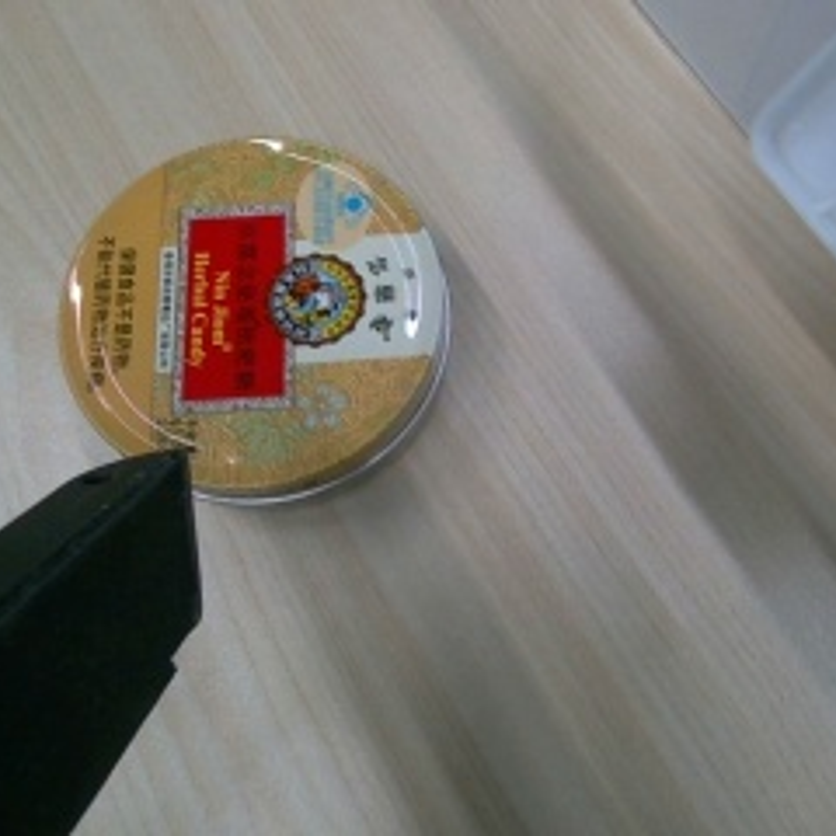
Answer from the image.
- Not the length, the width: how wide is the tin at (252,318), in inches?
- About 2.7 inches.
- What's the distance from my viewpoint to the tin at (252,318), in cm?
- 13.7 centimeters from the camera.
